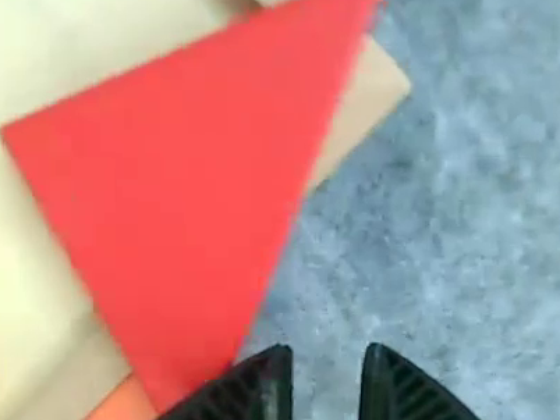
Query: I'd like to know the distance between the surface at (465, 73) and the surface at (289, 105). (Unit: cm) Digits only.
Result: 3.7
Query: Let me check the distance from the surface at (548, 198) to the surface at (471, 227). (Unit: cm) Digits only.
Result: 1.6
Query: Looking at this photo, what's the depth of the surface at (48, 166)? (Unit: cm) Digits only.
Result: 11.2
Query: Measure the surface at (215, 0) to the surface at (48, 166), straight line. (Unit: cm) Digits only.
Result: 4.0
